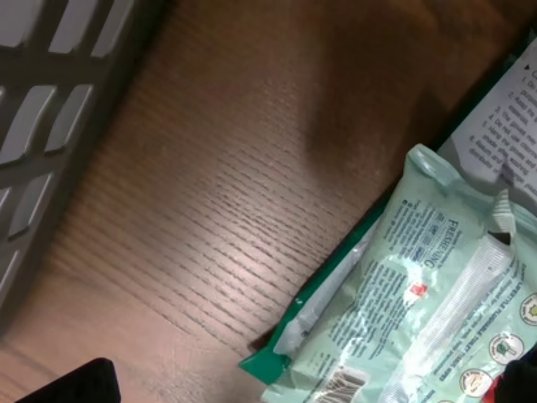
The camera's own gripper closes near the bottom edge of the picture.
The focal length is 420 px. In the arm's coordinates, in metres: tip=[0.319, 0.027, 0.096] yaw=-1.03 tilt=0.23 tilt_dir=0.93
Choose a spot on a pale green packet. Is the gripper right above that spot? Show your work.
Pale green packet: at (440, 310)
Where the gripper would land: (322, 250)
Offset right in the image ≈ 0.049 m
Offset up in the image ≈ -0.012 m
Image right, in the arm's axes = (cos(yaw), sin(yaw)) = (cos(-1.03), sin(-1.03)) = (0.515, -0.857)
Image up, in the arm's axes = (-sin(yaw), cos(yaw)) = (0.857, 0.515)
Move = offset right × image right + offset up × image up = 0.049 × (0.515, -0.857) + (-0.012) × (0.857, 0.515) = (0.015, -0.048) m
New position = tip + move = (0.319, 0.027) + (0.015, -0.048) = (0.334, -0.021) m
Distance to move = √(0.015² + (-0.048)²) = 0.050 m
Lined up (within 0.02 m)? 0.050 ≥ 0.02, so no
